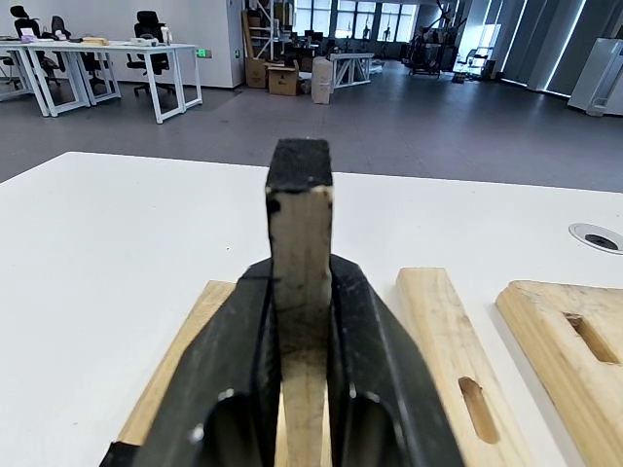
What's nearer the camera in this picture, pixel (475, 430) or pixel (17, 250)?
pixel (475, 430)
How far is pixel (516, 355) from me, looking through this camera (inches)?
7.4 inches.
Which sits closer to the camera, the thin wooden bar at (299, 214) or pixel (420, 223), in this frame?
It's the thin wooden bar at (299, 214).
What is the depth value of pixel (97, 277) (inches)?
Somewhere near 8.8 inches.
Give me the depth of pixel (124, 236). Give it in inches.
It's roughly 10.6 inches from the lens.
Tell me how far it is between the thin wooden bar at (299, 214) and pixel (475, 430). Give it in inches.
Straight line: 5.4 inches.
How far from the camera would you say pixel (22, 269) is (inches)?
8.9 inches or so.
